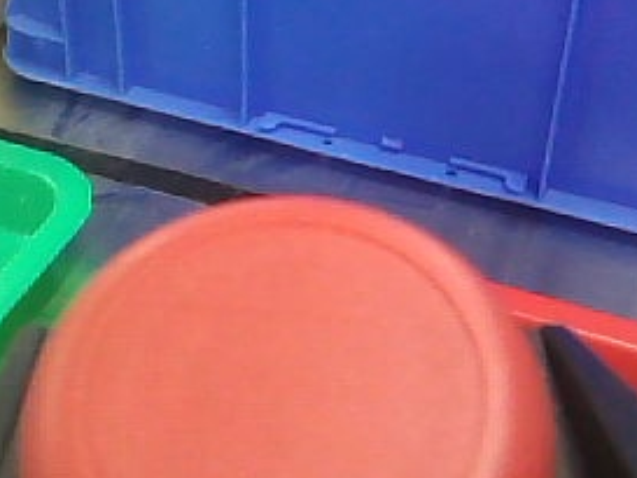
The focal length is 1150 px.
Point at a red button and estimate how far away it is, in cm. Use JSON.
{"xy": [285, 455], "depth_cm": 8.1}
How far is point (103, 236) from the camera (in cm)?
48.7
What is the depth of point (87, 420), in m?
0.084
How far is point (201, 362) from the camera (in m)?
0.087
